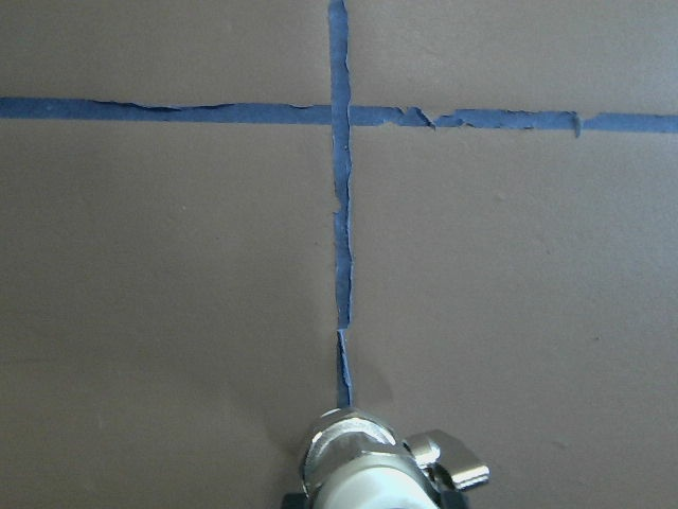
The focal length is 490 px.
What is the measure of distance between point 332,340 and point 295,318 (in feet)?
0.068

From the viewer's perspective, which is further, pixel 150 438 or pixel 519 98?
pixel 519 98

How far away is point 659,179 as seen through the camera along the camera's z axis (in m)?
0.266

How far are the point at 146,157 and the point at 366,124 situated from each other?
10.7 centimetres

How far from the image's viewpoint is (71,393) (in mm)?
220

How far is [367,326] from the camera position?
0.239 m

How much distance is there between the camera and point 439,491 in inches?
6.47

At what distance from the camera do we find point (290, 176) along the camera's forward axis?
24.0 cm

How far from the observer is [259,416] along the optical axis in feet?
0.754

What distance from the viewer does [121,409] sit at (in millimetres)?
223

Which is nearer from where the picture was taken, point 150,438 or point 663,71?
point 150,438

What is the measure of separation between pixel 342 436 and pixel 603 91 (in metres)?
0.224

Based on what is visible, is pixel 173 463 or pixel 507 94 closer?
pixel 173 463

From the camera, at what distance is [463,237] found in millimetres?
249

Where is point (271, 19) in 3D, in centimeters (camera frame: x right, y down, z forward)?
(-3.4, -11.8, 24.5)

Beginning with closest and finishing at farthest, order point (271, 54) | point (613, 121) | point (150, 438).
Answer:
point (150, 438), point (271, 54), point (613, 121)

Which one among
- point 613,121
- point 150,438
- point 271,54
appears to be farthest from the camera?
point 613,121

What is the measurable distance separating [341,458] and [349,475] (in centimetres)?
1.5

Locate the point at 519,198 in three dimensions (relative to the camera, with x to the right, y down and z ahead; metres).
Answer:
(0.093, -0.030, 0.254)

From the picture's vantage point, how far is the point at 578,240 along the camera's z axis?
25.7 cm

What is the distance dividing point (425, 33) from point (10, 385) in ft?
0.852

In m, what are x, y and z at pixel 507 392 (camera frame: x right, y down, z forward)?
(0.084, 0.068, 0.246)

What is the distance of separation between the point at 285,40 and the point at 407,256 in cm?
12.3
